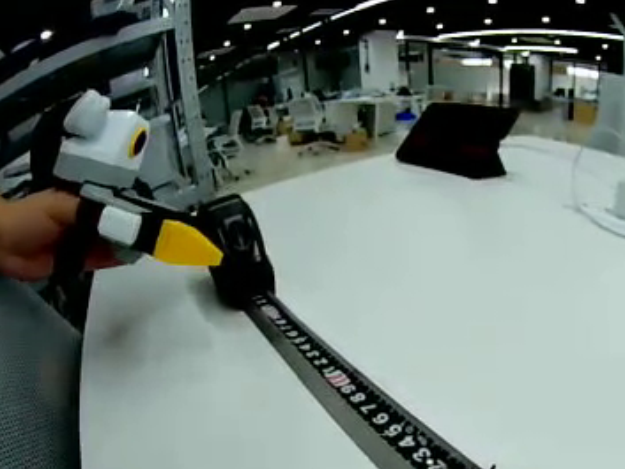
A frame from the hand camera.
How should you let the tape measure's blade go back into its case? Slowly, so it doesn't snap back
Guess how far point (498, 59) is from the lens. I need it in millimeters. 4930 mm
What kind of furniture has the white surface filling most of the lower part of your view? A table
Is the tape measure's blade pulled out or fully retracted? Pulled out
How far from the camera would you say the black tape measure case at pixel (238, 236) is? I need it in millimeters. 304 mm
Assess if point (246, 432) is at a larger distance from the camera than point (553, 220). Return a boolean. False
Judging from the image, how far is the black tape measure case at pixel (238, 236) from point (602, 200)? I need it in millimeters. 462 mm
